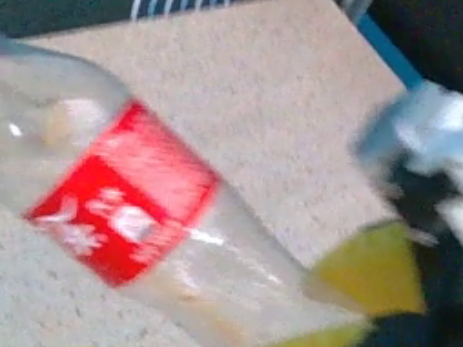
The estimated depth of the red label at (x=139, y=189) from the camera is 25.0cm.
The width across the red label at (x=139, y=189) works out to 5.6cm.
